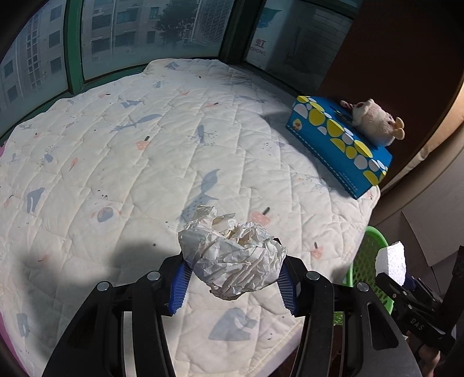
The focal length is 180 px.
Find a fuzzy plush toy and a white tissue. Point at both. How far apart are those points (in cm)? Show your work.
Fuzzy plush toy: at (371, 121), depth ~ 23.2 cm
White tissue: at (237, 258), depth ~ 8.4 cm
Gap across the image ~ 30.7 cm
Depth gap = 23.2 - 8.4 = 14.8 cm
Distance = sqrt(gap across the image**2 + depth gap**2) = sqrt(30.7**2 + 14.8**2) = 34.1 cm
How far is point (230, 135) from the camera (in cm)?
30.3
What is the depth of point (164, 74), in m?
0.418
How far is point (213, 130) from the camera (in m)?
0.302
